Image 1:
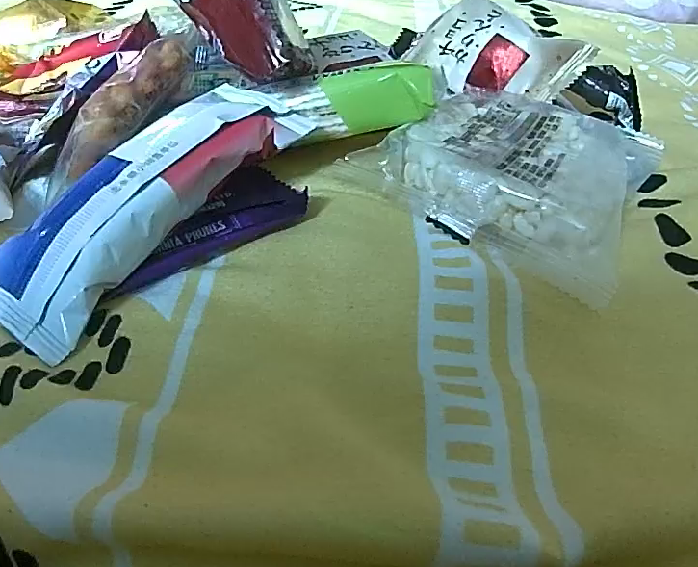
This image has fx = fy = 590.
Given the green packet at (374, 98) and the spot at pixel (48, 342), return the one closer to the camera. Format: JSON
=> {"value": "spot at pixel (48, 342)"}
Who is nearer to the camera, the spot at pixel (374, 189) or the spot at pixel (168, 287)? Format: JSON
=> {"value": "spot at pixel (168, 287)"}
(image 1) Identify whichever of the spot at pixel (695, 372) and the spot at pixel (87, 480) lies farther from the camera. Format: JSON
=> {"value": "spot at pixel (695, 372)"}
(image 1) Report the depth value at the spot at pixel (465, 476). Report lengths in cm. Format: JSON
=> {"value_cm": 10.5}
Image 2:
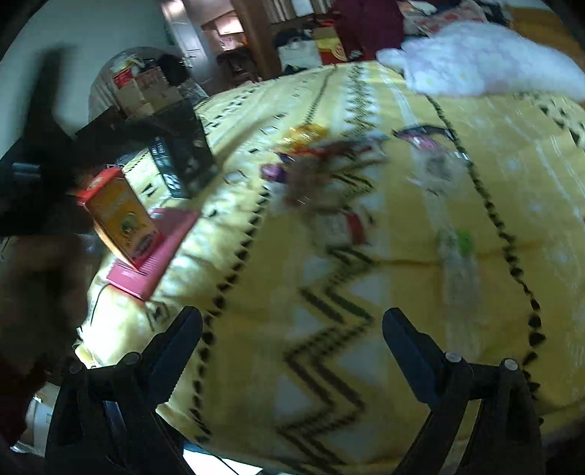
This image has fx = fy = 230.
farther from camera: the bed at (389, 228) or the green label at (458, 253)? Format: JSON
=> {"value": "bed"}
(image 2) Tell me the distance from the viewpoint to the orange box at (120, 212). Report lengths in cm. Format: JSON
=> {"value_cm": 25.0}
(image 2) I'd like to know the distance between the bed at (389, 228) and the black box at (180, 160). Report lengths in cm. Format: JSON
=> {"value_cm": 36.2}
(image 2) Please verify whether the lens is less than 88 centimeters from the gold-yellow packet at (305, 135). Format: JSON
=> {"value": true}
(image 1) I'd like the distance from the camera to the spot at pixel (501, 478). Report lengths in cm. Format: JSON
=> {"value_cm": 10.5}
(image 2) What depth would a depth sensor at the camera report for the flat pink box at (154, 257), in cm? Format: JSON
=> {"value_cm": 30.8}
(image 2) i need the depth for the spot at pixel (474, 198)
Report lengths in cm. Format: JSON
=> {"value_cm": 23.1}
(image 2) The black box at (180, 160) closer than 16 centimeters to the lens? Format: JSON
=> {"value": false}
